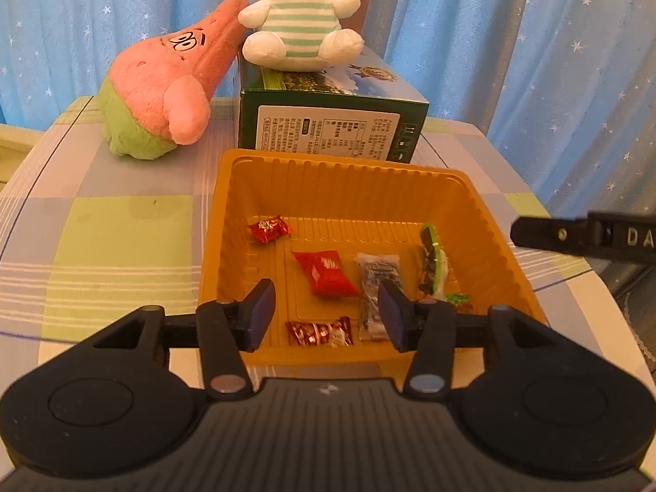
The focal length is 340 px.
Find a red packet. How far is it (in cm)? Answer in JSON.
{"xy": [325, 273], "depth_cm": 27.4}
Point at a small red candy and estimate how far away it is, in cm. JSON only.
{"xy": [269, 229], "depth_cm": 31.5}
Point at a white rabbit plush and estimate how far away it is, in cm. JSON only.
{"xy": [301, 2], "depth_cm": 28.3}
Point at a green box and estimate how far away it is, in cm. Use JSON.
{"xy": [332, 118], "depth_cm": 33.3}
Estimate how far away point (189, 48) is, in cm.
36.2
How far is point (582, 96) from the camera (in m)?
0.584
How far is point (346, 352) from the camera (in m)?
0.192
